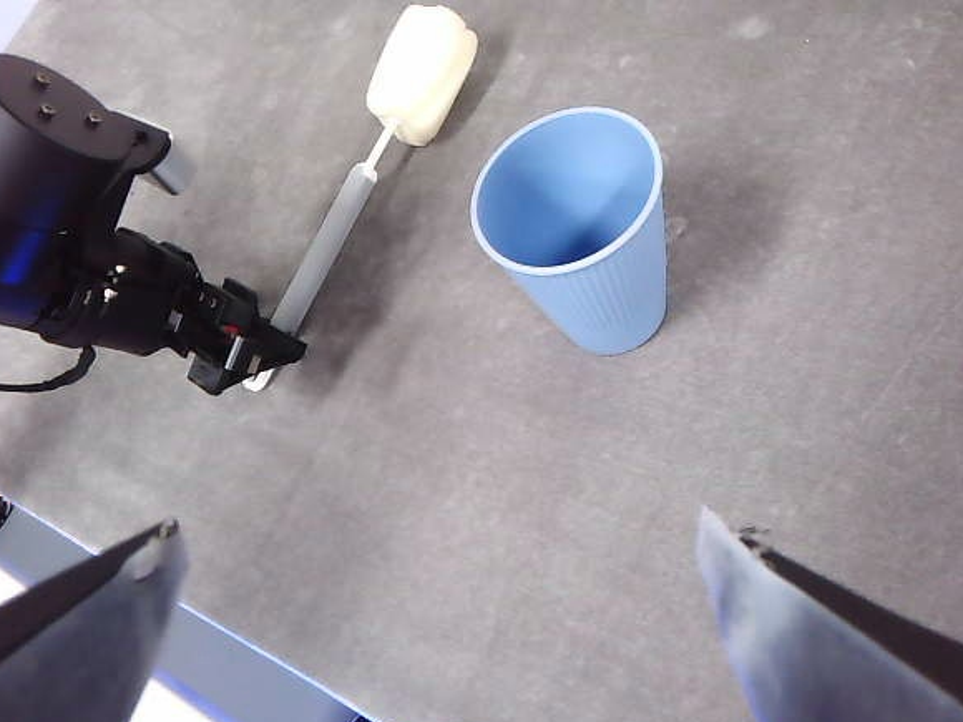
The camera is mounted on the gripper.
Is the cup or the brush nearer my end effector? The cup.
